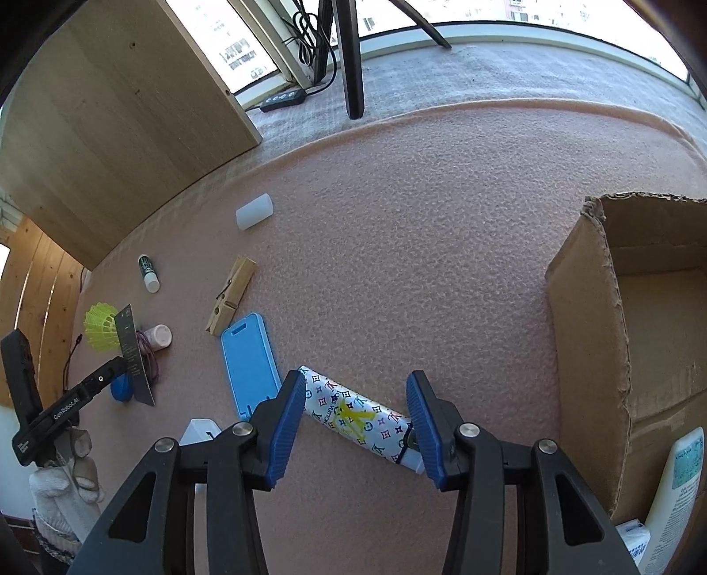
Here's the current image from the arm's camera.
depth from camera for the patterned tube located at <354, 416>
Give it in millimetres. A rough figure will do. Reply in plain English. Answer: 122 millimetres.
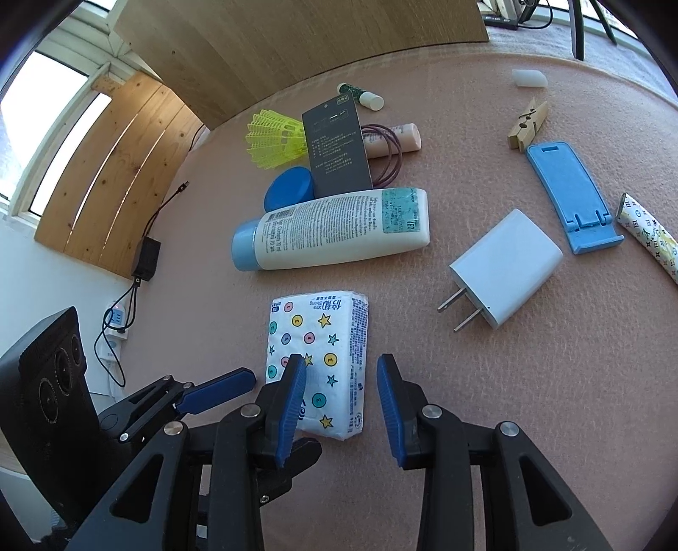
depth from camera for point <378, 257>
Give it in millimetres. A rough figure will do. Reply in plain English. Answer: 154 millimetres.
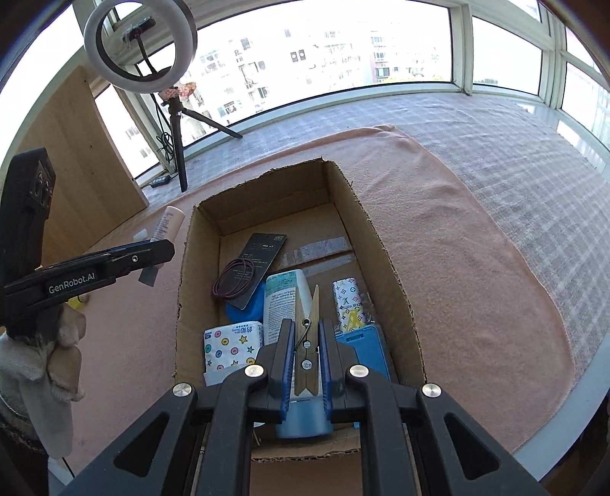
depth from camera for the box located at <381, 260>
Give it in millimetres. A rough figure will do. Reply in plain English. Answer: 167 millimetres.
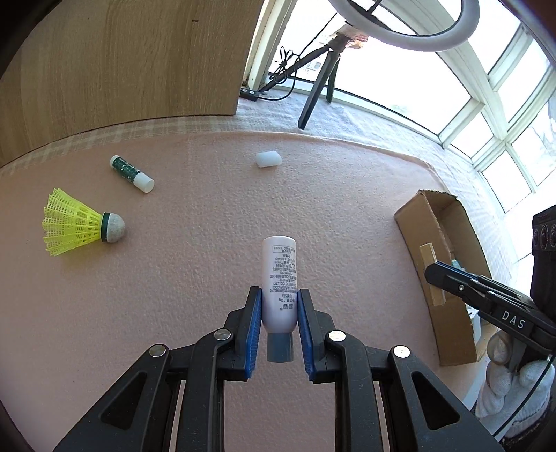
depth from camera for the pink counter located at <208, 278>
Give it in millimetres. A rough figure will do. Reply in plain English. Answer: 173 millimetres.
